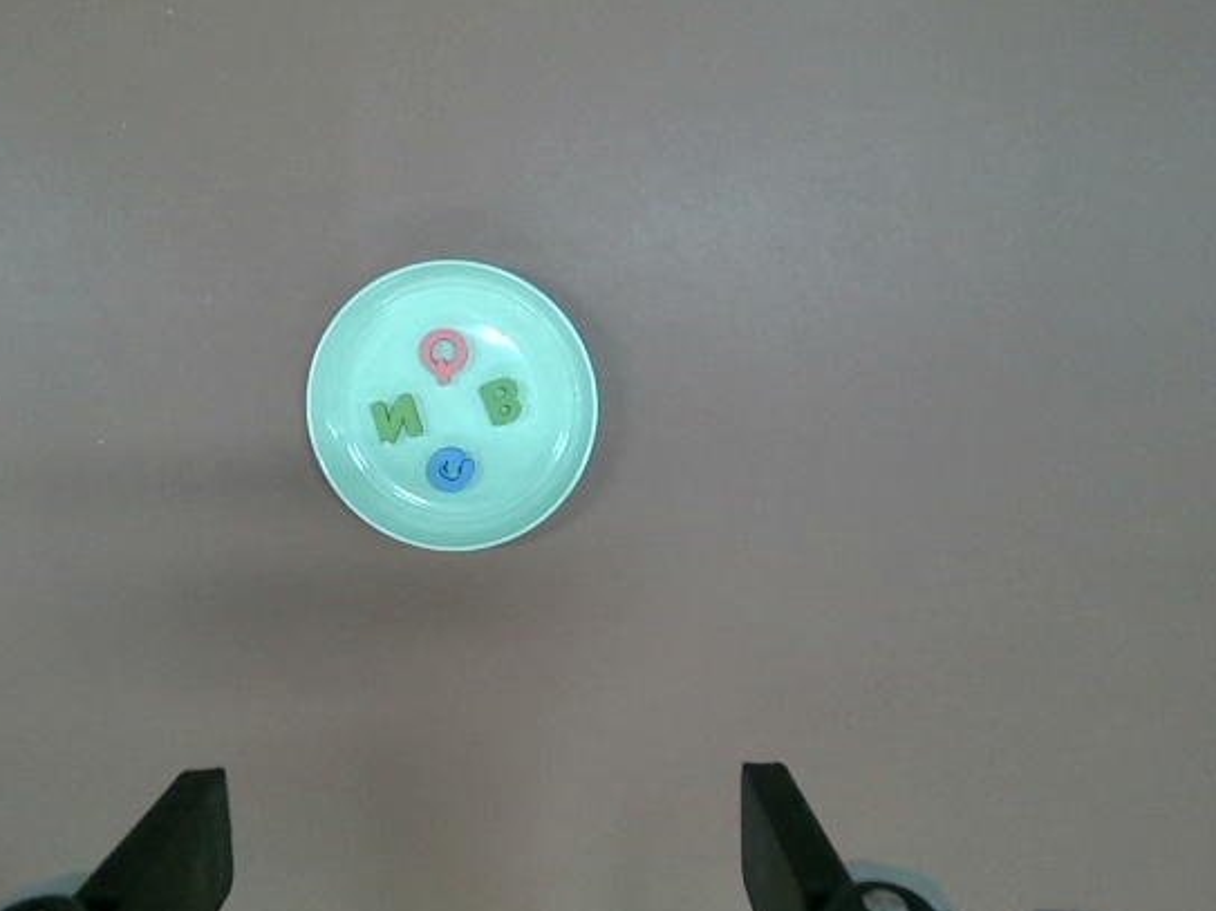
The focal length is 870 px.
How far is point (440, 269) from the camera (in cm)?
58.0
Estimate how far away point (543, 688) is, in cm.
64.3
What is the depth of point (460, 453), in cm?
61.3
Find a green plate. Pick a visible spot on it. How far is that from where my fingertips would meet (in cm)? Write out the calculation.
Where the fingertips would meet: pixel (485, 780), depth ≈ 16.4 cm
Green plate: pixel (451, 377), depth ≈ 60.6 cm
Ahead = object depth - fingertip depth = 60.6 - 16.4 = 44.2 cm
Right of the fingertips ≈ -5.3 cm
Down from the fingertips ≈ -12.1 cm
Distance = √(ahead² + right² + down²) = √(44.2² + (-5.3)² + (-12.1)²) = 46.1 cm
